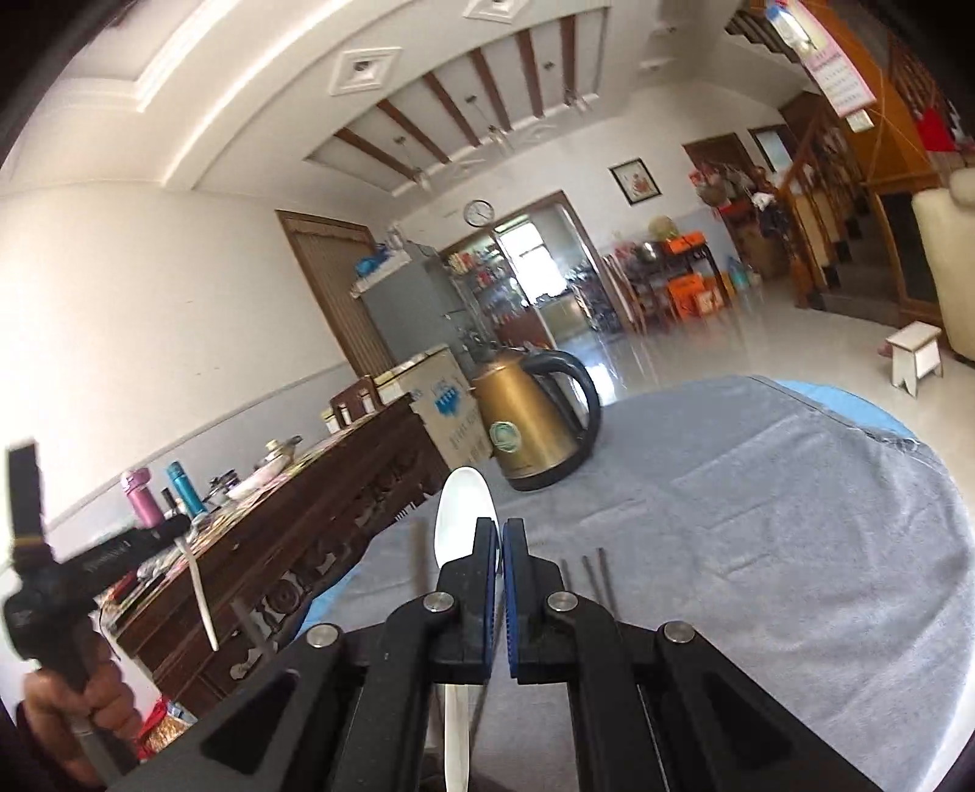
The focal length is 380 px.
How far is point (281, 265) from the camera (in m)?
2.196
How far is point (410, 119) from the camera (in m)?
2.305
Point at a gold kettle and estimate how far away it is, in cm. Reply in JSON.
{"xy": [540, 438], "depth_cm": 56.9}
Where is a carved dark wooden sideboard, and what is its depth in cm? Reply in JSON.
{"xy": [269, 562], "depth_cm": 49.9}
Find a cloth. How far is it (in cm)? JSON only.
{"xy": [709, 512], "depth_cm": 33.5}
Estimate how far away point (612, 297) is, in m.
4.330
